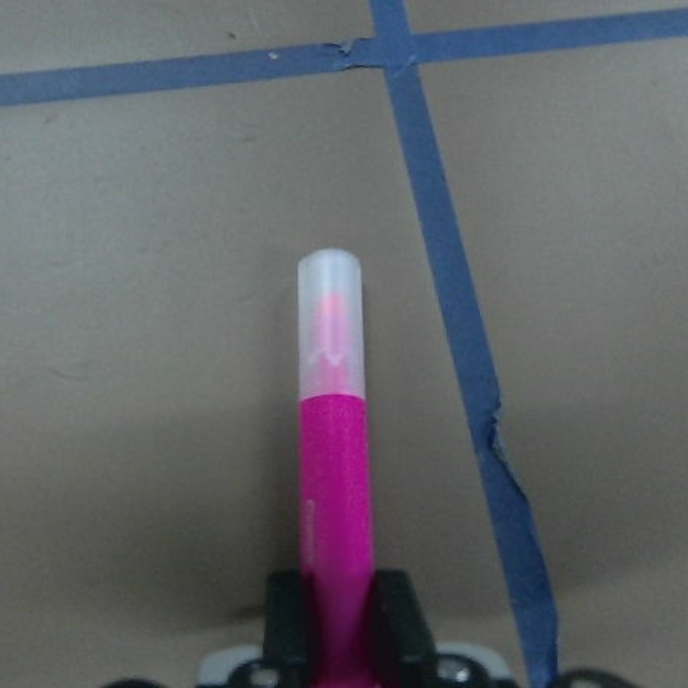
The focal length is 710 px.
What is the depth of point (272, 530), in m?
0.162
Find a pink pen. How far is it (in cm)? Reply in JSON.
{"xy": [334, 470], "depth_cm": 15.2}
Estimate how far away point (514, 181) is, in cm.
19.1
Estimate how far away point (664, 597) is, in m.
0.162
